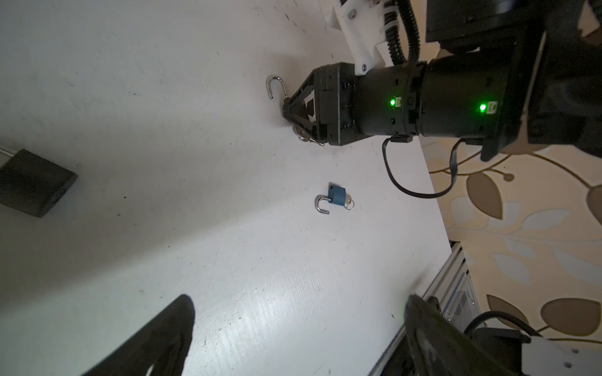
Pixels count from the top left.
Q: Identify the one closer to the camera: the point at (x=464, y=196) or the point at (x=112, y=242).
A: The point at (x=112, y=242).
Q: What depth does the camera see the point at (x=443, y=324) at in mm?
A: 72 millimeters.
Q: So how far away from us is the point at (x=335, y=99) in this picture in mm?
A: 186 millimeters.
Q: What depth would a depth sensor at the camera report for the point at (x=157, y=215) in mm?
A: 177 millimeters.
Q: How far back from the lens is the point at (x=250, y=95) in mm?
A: 250 millimeters.
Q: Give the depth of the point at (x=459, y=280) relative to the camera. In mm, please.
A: 503 millimeters.
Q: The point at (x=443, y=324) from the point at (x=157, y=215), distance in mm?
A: 201 millimeters.
